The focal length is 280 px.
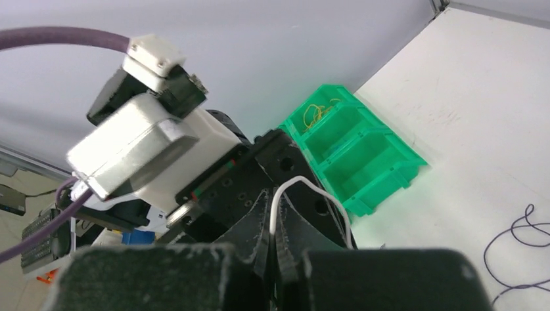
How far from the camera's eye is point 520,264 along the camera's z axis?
394 mm

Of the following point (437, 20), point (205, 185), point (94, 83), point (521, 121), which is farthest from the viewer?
point (437, 20)

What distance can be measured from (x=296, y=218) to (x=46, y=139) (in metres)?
0.858

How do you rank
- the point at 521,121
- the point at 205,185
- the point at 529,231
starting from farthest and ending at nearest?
the point at 521,121 → the point at 529,231 → the point at 205,185

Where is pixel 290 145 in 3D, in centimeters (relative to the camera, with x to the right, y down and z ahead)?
(0.8, -0.5, 14.6)

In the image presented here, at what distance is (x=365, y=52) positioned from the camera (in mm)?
798

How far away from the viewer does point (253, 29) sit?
69.1 cm

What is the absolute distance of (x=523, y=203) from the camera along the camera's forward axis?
0.425 m

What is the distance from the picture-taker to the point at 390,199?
570 mm

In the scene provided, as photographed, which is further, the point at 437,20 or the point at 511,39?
the point at 437,20

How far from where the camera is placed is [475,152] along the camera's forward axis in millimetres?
505

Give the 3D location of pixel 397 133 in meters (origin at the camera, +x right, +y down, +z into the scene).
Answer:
(0.276, -0.049, 0.635)

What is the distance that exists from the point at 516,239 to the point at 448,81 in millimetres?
353

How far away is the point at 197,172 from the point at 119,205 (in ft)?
1.269

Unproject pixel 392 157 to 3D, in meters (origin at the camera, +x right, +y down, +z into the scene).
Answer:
(0.254, 0.005, 0.610)

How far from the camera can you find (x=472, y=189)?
0.480 meters

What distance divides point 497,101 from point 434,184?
194mm

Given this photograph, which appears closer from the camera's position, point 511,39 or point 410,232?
point 410,232

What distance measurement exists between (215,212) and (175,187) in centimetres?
2.7

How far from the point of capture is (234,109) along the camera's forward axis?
819mm

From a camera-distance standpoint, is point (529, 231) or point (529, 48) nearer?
point (529, 231)

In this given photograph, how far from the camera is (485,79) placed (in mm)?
560

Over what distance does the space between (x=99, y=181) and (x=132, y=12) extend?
0.637 meters
